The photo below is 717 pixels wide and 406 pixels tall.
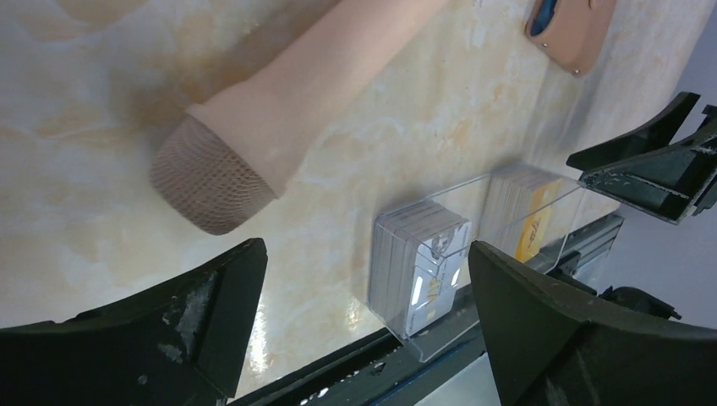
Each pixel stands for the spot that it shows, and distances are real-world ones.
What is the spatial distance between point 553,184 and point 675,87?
492 millimetres

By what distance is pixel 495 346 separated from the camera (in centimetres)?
11.7

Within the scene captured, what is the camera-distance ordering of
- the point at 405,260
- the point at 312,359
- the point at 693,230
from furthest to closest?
1. the point at 693,230
2. the point at 312,359
3. the point at 405,260

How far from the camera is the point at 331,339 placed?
0.288 m

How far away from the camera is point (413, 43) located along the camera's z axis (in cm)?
21.6

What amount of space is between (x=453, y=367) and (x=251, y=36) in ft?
1.477

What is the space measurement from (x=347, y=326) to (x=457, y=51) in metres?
0.221

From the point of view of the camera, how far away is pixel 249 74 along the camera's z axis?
0.164 m

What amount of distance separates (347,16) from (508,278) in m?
0.131

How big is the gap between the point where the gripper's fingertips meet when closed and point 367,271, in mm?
136

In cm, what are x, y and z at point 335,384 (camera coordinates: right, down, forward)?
(-2.5, 15.8, 31.7)

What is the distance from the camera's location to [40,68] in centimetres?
12.1

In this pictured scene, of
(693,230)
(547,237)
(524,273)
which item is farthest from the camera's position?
(693,230)

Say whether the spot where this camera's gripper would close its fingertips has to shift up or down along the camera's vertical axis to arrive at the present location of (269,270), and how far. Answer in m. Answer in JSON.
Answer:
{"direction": "down", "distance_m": 0.021}

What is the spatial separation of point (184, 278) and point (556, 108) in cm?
37.8

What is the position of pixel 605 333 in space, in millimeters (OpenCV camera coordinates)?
(42, 23, 64)

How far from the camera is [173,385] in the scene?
0.080 metres

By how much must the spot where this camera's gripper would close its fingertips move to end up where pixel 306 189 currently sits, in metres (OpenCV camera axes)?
(-0.033, -0.027, 0.062)

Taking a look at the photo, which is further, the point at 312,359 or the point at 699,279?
the point at 699,279

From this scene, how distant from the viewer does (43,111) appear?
126 mm

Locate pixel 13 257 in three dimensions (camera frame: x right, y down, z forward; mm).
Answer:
(-134, 21, 138)

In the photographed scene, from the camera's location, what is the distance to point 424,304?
26.8cm

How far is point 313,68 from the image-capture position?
152 mm

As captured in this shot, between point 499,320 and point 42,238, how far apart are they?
6.75 inches

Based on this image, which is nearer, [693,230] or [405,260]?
[405,260]

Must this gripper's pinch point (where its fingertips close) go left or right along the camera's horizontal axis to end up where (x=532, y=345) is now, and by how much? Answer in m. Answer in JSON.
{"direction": "right", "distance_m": 0.042}
